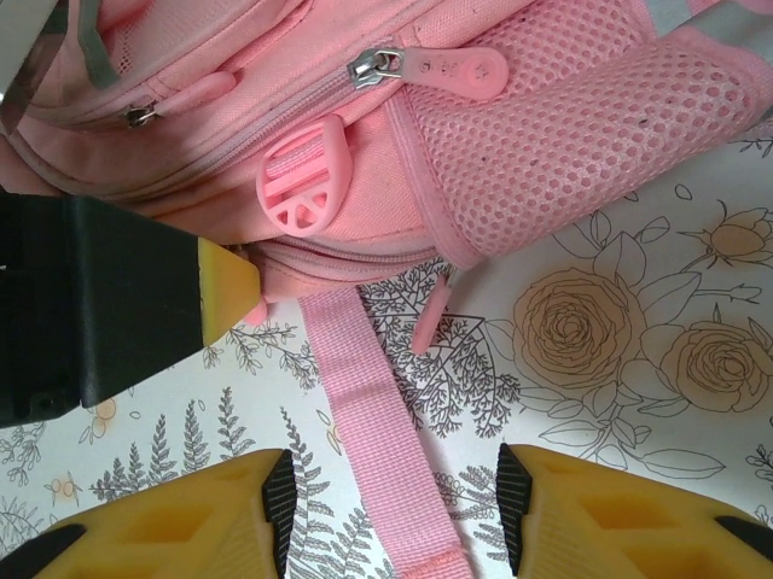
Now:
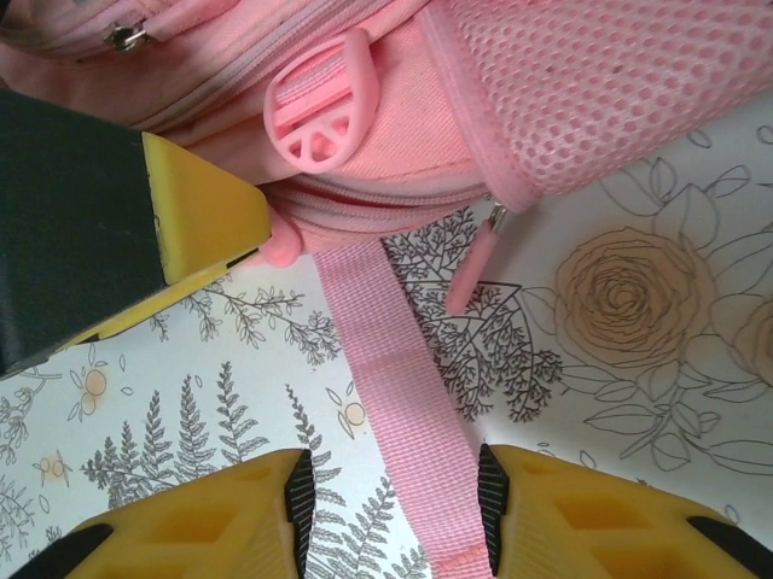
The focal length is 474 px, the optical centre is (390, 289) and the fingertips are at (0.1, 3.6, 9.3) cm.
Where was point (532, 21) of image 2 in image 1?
[471, 118]
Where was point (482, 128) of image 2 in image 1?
[433, 202]
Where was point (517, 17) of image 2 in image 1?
[460, 114]
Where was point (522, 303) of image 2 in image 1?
[486, 333]
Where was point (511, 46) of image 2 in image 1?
[455, 137]
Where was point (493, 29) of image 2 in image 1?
[441, 122]
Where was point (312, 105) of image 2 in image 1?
[296, 181]
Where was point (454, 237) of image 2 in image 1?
[427, 275]
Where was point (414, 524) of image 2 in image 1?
[382, 537]
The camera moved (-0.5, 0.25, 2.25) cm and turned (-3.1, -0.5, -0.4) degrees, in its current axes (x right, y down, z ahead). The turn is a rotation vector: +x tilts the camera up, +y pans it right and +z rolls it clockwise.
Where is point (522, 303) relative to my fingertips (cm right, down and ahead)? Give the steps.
In image 1: (486, 333)
Lens distortion: small
Corrected for the turn = (486, 333) rotated by (3.1, 0.5, 0.4) degrees = (490, 308)
Parallax in x = 490 - 522 = -32 px
Pixels from centre = 490 - 390 = 100 px
Depth = (focal length · move right - pixels from centre · move ahead) / parallax = (474 · (-0.5) - 100 · 2.25) / (-32) = (-237 - 225) / (-32) = -462 / (-32) = 14.4 cm
Right of the camera = (x - centre x) · depth / focal length = (522 - 390) · 14.4 / 474 = 4.0 cm
Down from the camera = (y - centre y) · depth / focal length = (303 - 289) · 14.4 / 474 = 0.4 cm
Offset = (right, down, depth) - fingertips = (4.0, 0.4, 14.4) - (0.1, 3.6, 9.3) = (3.9, -3.2, 5.1) cm
Between the fingers? no
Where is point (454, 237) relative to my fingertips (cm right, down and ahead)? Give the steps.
In image 1: (427, 275)
Lens distortion: small
Corrected for the turn = (427, 275) rotated by (3.1, 0.5, 0.4) degrees = (431, 250)
Parallax in x = 431 - 454 = -23 px
Pixels from centre = 431 - 390 = 41 px
Depth = (focal length · move right - pixels from centre · move ahead) / parallax = (474 · (-0.5) - 41 · 2.25) / (-23) = (-237 - 92.25) / (-23) = -329.25 / (-23) = 14.3 cm
Right of the camera = (x - centre x) · depth / focal length = (454 - 390) · 14.3 / 474 = 1.9 cm
Down from the camera = (y - centre y) · depth / focal length = (237 - 289) · 14.3 / 474 = -1.6 cm
Offset = (right, down, depth) - fingertips = (1.9, -1.6, 14.3) - (0.1, 3.6, 9.3) = (1.8, -5.2, 5.0) cm
Between the fingers? no
